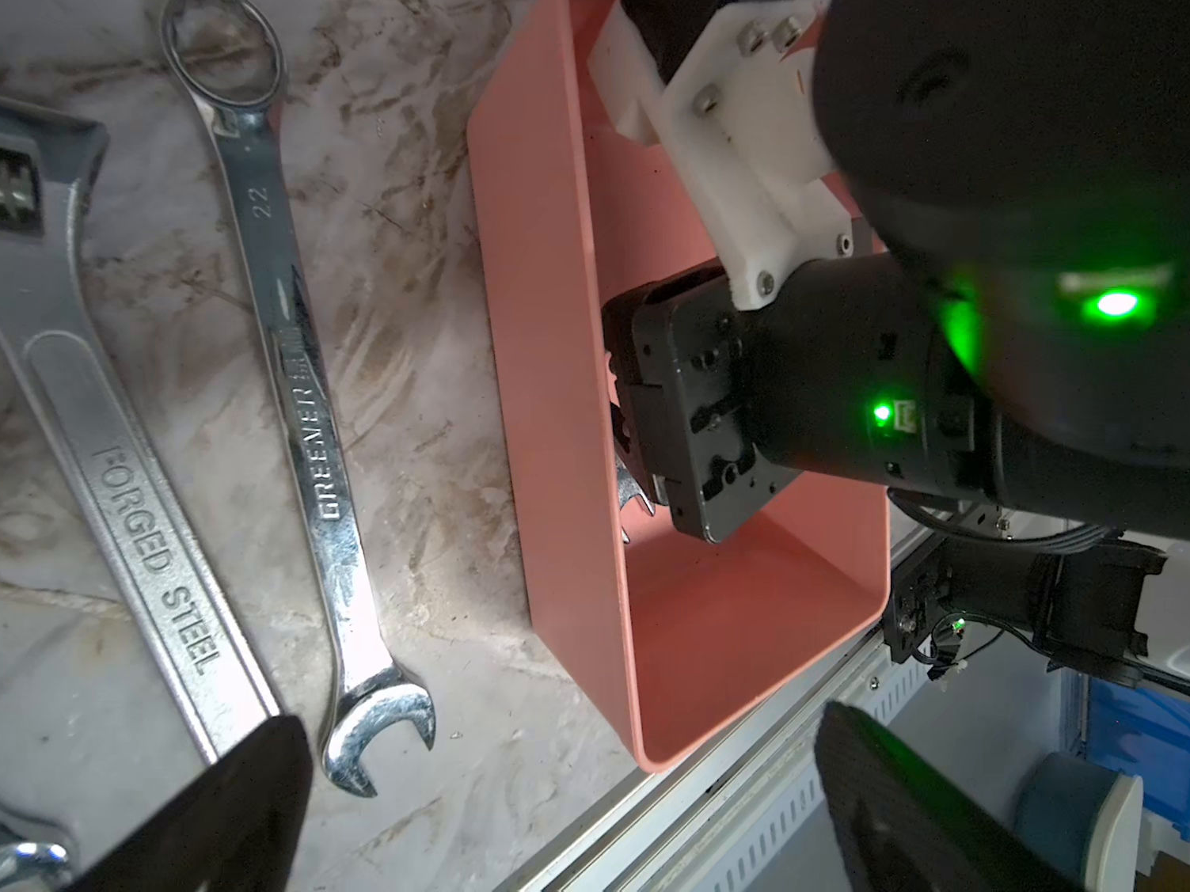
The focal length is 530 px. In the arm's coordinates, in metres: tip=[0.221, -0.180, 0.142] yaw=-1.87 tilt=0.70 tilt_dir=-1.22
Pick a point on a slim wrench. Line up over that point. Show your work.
Slim wrench: pixel (380, 696)
Spot straight below the gripper: (374, 554)
Gap right in the picture ≈ 0.000 m
Gap up in the picture ≈ -0.050 m
Picture right, in the arm's axes = (cos(yaw), sin(yaw)) = (cos(-1.87), sin(-1.87)) = (-0.295, -0.956)
Picture up, in the arm's axes = (-sin(yaw), cos(yaw)) = (0.956, -0.295)
Move = gap right × picture right + gap up × picture up = 0.000 × (-0.295, -0.956) + (-0.050) × (0.956, -0.295) = (-0.048, 0.015) m
New position = tip + move = (0.221, -0.180) + (-0.048, 0.015) = (0.173, -0.165) m
Length of the move = √((-0.048)² + 0.015²) = 0.050 m
Lined up before the move (within 0.02 m)? 0.050 ≥ 0.02, so no
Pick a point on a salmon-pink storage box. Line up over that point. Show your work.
Salmon-pink storage box: pixel (787, 593)
Spot straight below the gripper: (374, 554)
Gap right in the picture ≈ 0.180 m
Gap up in the picture ≈ -0.035 m
Picture right, in the arm's axes = (cos(yaw), sin(yaw)) = (cos(-1.87), sin(-1.87)) = (-0.295, -0.956)
Picture up, in the arm's axes = (-sin(yaw), cos(yaw)) = (0.956, -0.295)
Move = gap right × picture right + gap up × picture up = 0.180 × (-0.295, -0.956) + (-0.035) × (0.956, -0.295) = (-0.087, -0.162) m
New position = tip + move = (0.221, -0.180) + (-0.087, -0.162) = (0.134, -0.342) m
Length of the move = √((-0.087)² + (-0.162)²) = 0.184 m
Lined up before the move (within 0.02 m)? 0.184 ≥ 0.02, so no
